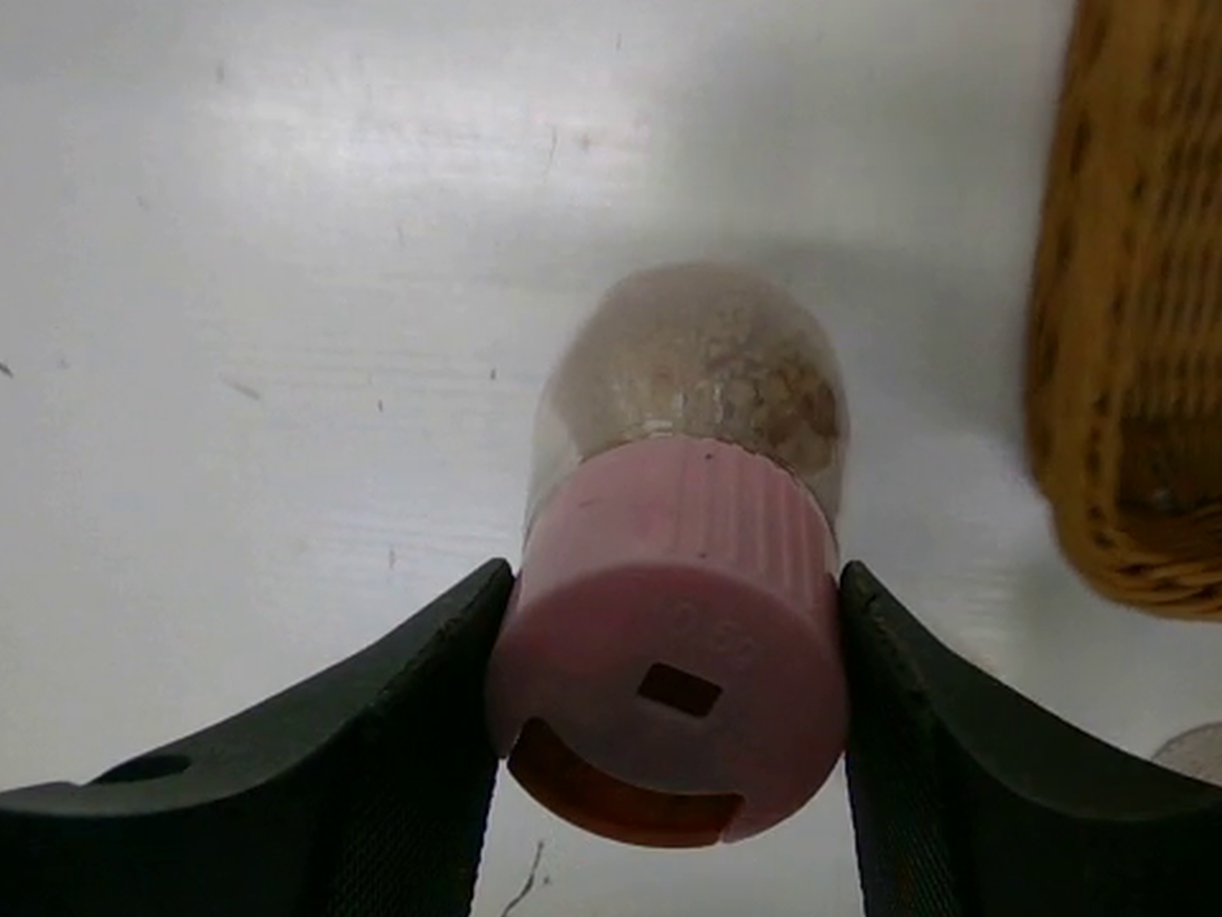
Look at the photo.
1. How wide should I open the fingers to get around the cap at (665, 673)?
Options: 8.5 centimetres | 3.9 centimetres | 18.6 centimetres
3.9 centimetres
